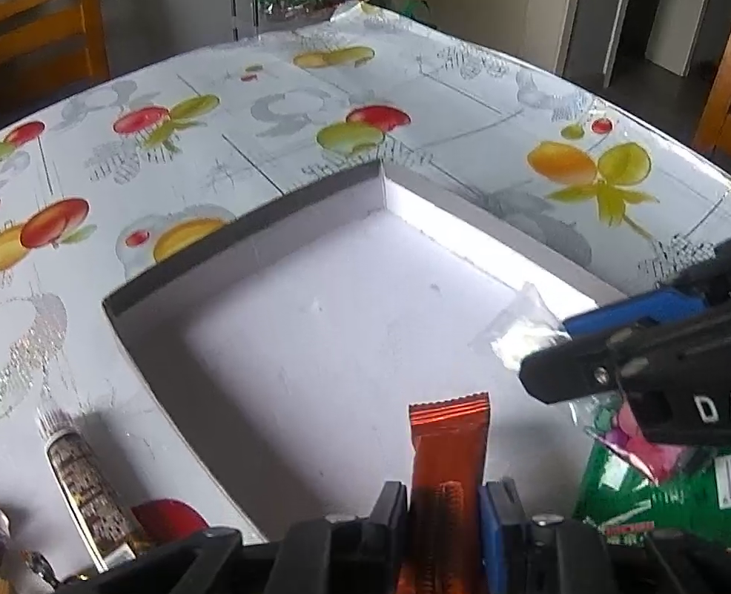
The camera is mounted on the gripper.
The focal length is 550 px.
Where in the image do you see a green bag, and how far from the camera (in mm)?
(718, 506), 140 millimetres
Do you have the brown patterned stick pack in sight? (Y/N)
Y
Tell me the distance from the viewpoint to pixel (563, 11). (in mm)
2068 millimetres
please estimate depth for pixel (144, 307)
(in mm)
271 millimetres
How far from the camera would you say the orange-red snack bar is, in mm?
144 millimetres
